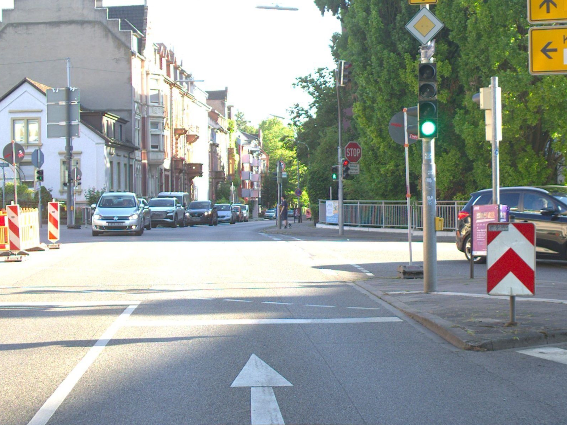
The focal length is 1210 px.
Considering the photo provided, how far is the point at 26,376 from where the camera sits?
10.5m

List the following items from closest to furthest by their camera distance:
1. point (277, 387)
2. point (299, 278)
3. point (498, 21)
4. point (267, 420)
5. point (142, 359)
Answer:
point (267, 420), point (277, 387), point (142, 359), point (299, 278), point (498, 21)

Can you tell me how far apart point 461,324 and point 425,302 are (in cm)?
319

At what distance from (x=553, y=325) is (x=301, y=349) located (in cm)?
272

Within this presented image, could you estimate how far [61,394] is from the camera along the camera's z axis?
9549 mm

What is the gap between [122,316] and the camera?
15.6 meters

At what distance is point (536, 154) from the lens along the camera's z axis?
43.6 metres

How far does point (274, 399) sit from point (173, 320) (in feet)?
19.7

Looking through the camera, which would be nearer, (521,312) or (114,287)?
(521,312)

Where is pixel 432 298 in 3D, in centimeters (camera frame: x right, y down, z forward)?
(212, 122, 1726)

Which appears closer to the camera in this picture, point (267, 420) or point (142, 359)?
point (267, 420)

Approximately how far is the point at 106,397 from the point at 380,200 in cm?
4637

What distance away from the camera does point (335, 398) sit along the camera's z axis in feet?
30.4

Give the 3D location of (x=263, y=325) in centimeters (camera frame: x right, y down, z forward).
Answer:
(-24, 133, 1440)

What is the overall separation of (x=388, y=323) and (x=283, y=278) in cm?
779

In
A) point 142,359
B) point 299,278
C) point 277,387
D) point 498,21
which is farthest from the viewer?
point 498,21

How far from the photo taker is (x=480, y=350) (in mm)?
11700

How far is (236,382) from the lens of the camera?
10.1 meters

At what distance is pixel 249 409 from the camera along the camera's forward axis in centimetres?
877

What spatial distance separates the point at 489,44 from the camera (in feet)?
140

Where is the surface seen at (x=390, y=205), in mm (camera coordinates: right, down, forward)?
(4689, -293, 53339)

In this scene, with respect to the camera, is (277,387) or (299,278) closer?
(277,387)

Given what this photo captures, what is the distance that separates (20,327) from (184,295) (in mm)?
4539
